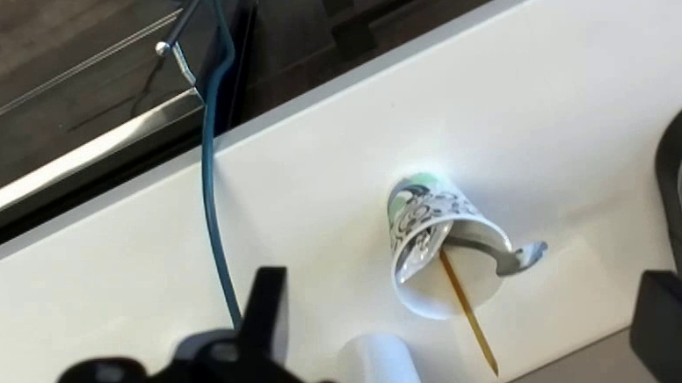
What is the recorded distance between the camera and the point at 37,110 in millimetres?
992

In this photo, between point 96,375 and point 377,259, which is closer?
point 96,375

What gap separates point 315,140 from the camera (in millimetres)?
508

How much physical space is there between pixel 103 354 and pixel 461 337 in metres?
0.339

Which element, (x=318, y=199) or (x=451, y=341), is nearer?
(x=318, y=199)

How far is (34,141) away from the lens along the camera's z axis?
0.714 meters

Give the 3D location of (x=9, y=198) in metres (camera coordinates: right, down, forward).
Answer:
(-0.290, 0.007, 0.562)

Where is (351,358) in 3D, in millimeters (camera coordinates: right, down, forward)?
(10, 158, 598)

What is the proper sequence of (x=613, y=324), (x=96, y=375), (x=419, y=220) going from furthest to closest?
(x=613, y=324) > (x=419, y=220) > (x=96, y=375)

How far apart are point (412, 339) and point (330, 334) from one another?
80mm

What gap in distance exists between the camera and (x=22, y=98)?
1193 mm

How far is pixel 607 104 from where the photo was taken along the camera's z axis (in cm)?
51.4

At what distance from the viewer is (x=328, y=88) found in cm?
50.8

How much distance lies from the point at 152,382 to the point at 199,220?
16.76 inches

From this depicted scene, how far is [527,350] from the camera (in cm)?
63.9

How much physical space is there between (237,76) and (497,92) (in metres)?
0.281

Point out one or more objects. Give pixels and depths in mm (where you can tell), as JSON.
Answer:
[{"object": "spoon", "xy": [523, 259], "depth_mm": 429}, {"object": "stick", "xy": [470, 314]}]

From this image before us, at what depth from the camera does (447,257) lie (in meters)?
0.487
